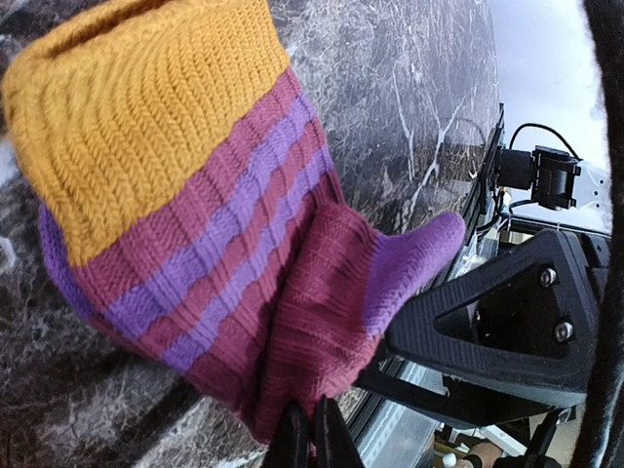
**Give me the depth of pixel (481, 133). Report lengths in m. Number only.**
0.386

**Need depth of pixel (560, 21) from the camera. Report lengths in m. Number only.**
0.403

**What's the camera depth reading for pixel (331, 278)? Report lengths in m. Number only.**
0.105

